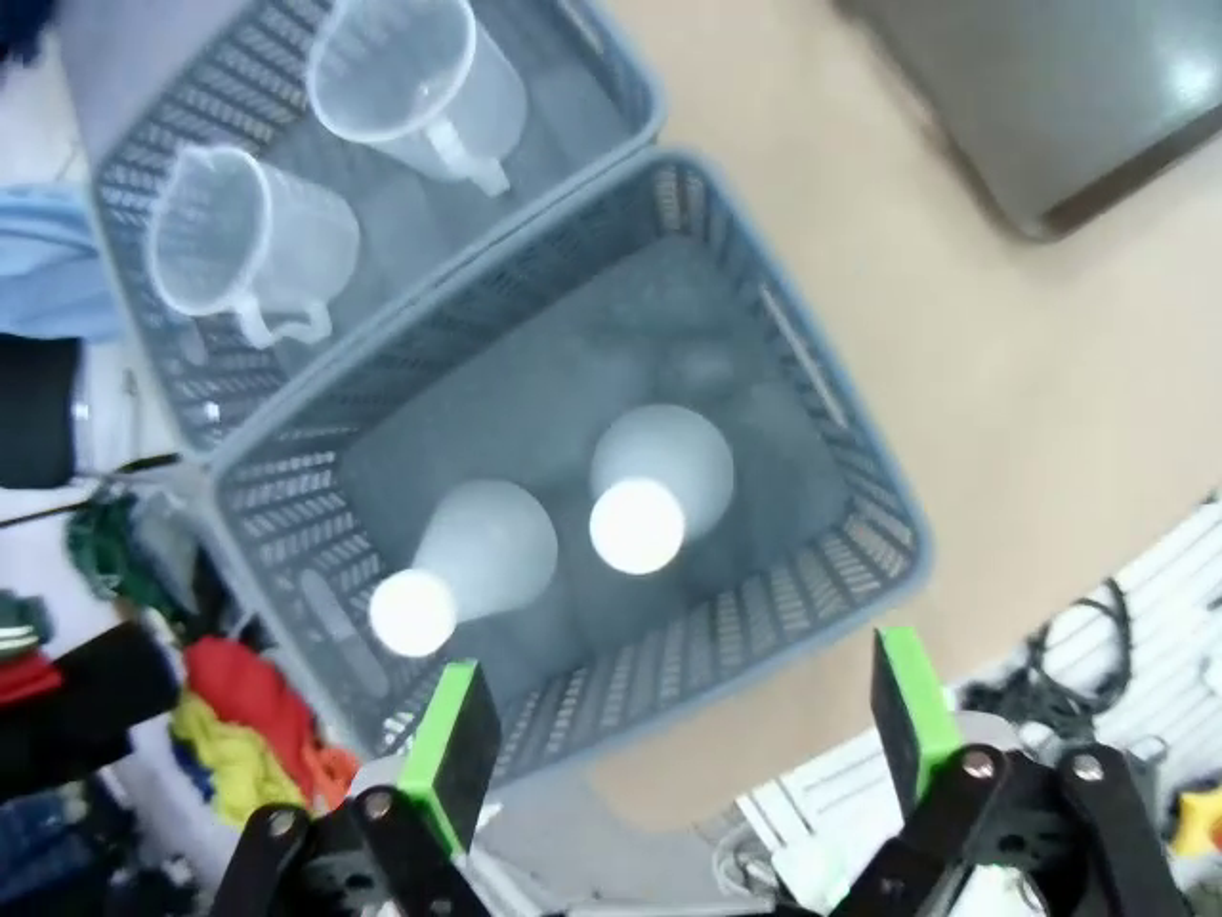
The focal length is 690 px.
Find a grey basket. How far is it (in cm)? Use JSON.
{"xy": [646, 276], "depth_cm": 40.0}
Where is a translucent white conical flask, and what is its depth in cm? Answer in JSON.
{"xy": [485, 554], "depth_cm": 35.5}
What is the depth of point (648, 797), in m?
0.456
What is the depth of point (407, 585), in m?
0.299
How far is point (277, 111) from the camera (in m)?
0.391
